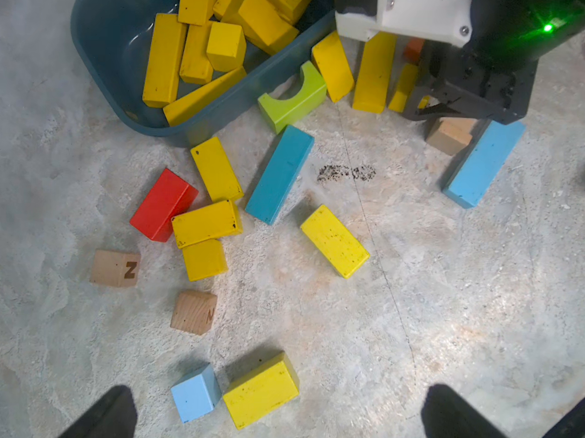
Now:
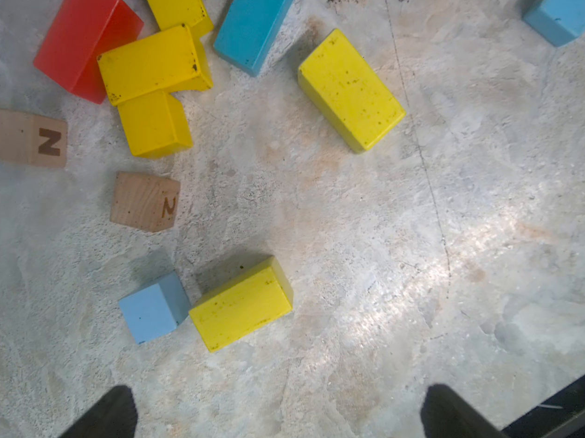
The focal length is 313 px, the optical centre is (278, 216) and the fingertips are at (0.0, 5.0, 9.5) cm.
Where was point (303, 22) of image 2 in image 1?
[302, 192]
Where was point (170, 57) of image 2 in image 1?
[218, 219]
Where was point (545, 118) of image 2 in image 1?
[466, 253]
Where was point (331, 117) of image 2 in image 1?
[322, 254]
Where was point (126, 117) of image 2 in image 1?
[187, 255]
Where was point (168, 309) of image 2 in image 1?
[208, 395]
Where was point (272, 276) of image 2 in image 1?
[284, 367]
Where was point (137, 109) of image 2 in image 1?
[195, 250]
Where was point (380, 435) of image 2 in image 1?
out of view
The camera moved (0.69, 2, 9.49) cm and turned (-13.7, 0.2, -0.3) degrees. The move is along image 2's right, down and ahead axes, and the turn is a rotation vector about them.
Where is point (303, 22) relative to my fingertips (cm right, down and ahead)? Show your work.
Same point in image 1: (302, 192)
Lens distortion: small, but non-square pixels can throw off triangulation
Estimated depth ≈ 19.6 cm
Right of the camera ≈ 1.6 cm
Down from the camera ≈ -11.4 cm
From the fingertips = (right, down, depth) - fingertips = (1.6, -11.4, 19.6) - (0.0, 5.0, 9.5) = (1.6, -16.4, 10.1) cm
Would the fingertips close on that exact spot? no
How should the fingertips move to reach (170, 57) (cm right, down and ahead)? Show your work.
Same point in image 1: (218, 219)
Lens distortion: small, but non-square pixels can throw off triangulation
Estimated depth ≈ 17.6 cm
Right of the camera ≈ -6.1 cm
Down from the camera ≈ -8.4 cm
From the fingertips = (right, down, depth) - fingertips = (-6.1, -8.4, 17.6) - (0.0, 5.0, 9.5) = (-6.1, -13.4, 8.1) cm
Would the fingertips close on that exact spot? no
